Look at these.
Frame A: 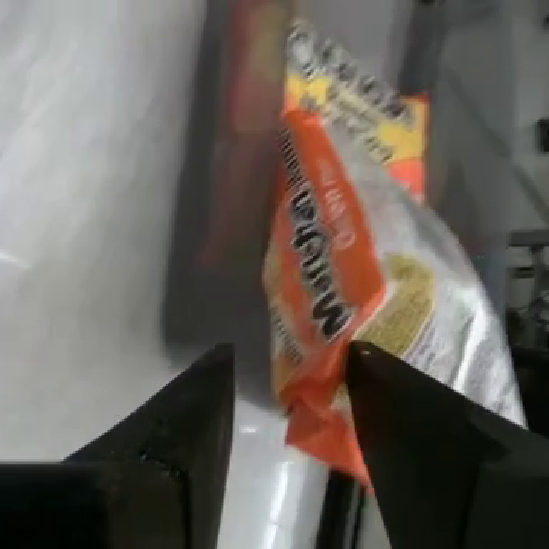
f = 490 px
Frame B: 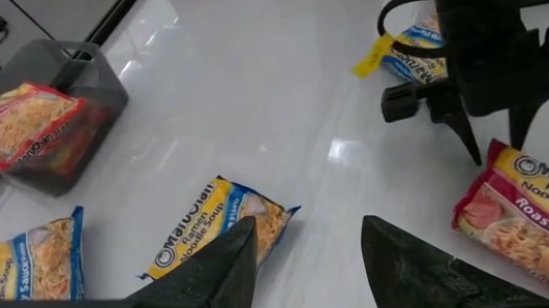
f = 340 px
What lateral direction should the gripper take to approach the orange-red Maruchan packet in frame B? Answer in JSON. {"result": "right"}
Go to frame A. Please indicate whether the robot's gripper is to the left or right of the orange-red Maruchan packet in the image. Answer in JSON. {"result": "left"}
